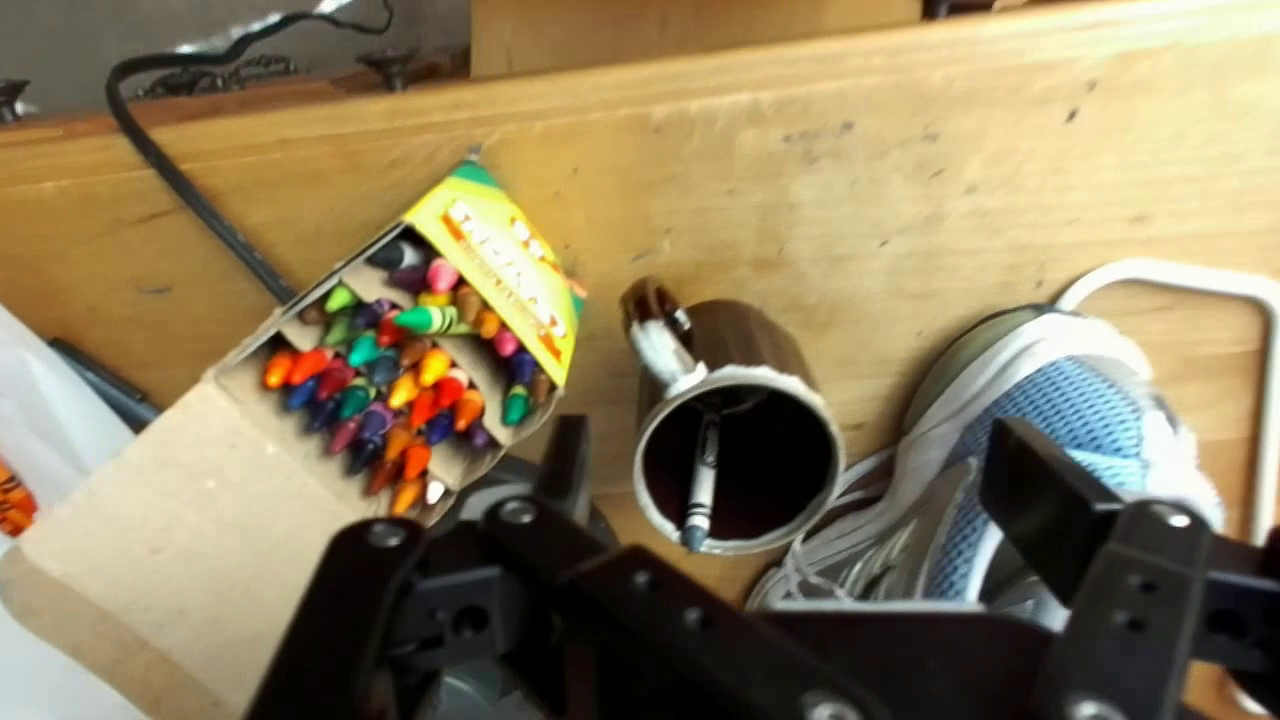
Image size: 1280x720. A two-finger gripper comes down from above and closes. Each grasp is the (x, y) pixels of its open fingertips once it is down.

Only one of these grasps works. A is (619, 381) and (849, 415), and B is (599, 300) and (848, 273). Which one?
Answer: A

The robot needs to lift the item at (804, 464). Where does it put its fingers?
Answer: [[608, 415], [852, 397]]

